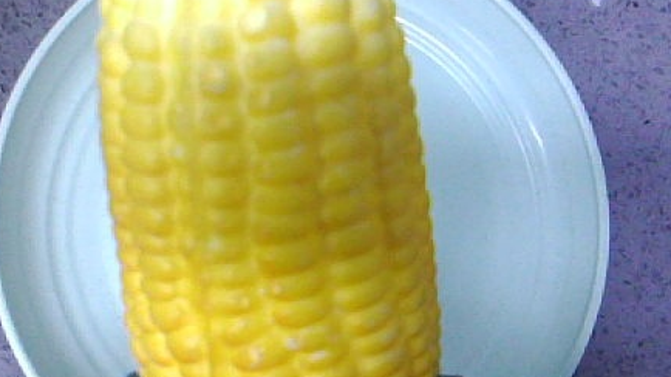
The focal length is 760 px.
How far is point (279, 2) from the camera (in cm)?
8.5
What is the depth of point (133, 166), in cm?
9.2
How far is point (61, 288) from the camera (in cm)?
24.6
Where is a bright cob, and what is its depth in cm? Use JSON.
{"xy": [271, 210], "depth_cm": 8.9}
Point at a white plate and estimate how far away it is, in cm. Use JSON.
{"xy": [514, 167], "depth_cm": 26.8}
